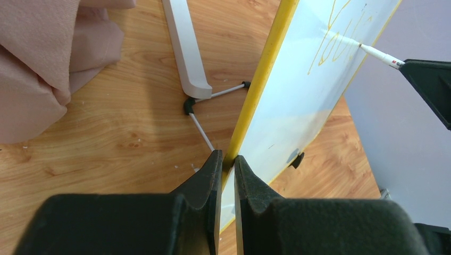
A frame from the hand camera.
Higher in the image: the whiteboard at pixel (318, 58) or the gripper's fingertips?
the whiteboard at pixel (318, 58)

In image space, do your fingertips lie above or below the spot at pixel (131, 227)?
above

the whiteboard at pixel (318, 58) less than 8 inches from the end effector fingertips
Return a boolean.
true

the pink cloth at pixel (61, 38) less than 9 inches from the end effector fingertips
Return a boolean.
true

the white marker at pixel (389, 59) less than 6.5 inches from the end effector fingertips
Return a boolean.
false

